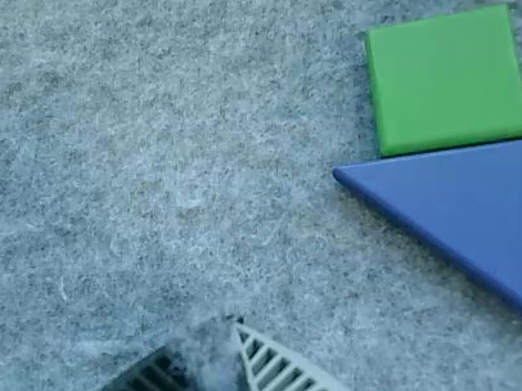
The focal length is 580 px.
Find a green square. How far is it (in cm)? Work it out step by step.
Pixel: (446, 76)
Edge pixels: (437, 16), (457, 145)
Apparent size = √((457 - 437)² + (145 - 16)²) = 131 px
Actual size ≈ 3.3 cm
Distance from the camera = focal length · actual size / apparent size = 580 · 3.3 / 131 = 14.6 cm
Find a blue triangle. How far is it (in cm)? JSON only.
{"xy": [475, 201], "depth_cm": 13.3}
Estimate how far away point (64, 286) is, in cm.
16.6
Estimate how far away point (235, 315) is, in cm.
15.1
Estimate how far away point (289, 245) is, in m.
0.152
